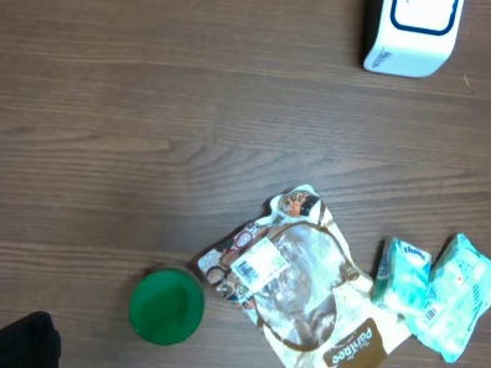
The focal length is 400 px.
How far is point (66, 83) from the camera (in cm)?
44.1
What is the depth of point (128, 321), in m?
0.43
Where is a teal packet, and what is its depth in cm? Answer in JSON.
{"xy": [469, 280], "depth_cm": 45.4}
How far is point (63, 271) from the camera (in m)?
0.42
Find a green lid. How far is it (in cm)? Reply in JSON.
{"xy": [166, 304], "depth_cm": 35.7}
